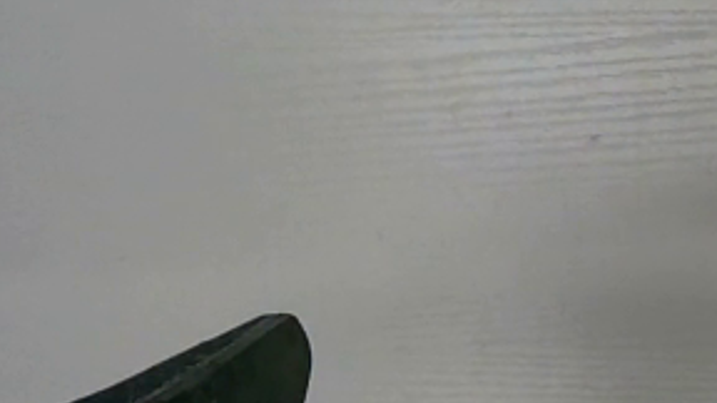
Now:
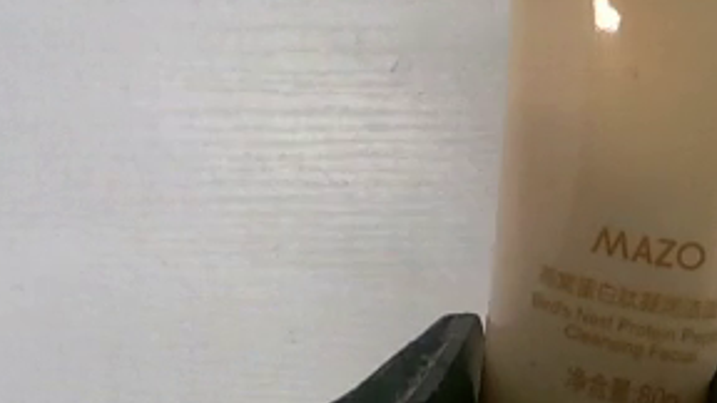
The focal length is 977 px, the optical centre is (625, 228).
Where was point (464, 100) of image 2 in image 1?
out of view
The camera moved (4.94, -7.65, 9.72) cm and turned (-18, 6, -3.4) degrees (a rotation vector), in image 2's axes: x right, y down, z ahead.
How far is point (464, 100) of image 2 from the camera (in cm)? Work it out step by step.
Match in image 1: out of view, so can't triangulate
Estimated depth: about 18.9 cm
